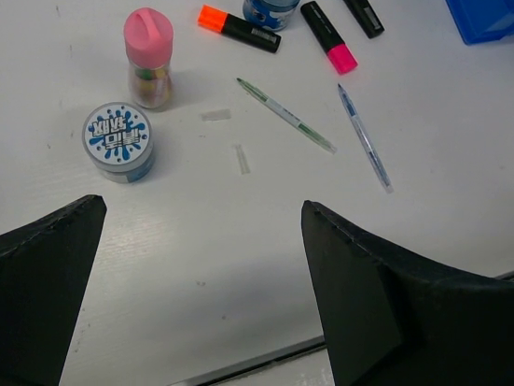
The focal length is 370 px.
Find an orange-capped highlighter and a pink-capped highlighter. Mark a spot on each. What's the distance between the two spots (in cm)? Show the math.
Orange-capped highlighter: pixel (214, 19), depth ≈ 44.3 cm
Pink-capped highlighter: pixel (328, 37), depth ≈ 45.8 cm
Offset in the image plane ≈ 14.5 cm
Depth offset = 45.8 - 44.3 = 1.5 cm
Straight-line distance = √(offset in the image plane² + depth offset²) = √(14.5² + 1.5²) = 14.6 cm
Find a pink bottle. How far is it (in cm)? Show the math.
Pixel: (147, 28)
Opposite edges: (128, 57), (170, 57)
Span in pixels = 170 - 128 = 42 px
Actual span ≈ 3.7 cm
Depth = focal length × actual span / span in pixels = 370 × 3.7 / 42 = 32.6 cm
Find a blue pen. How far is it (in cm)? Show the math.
Pixel: (349, 106)
Opposite edges: (338, 84), (390, 192)
Span in pixels = √((390 - 338)² + (192 - 84)²) = 120 px
Actual span ≈ 14.5 cm
Depth = focal length × actual span / span in pixels = 370 × 14.5 / 120 = 44.7 cm
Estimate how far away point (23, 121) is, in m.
0.40
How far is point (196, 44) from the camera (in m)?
0.45
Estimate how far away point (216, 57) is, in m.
0.45
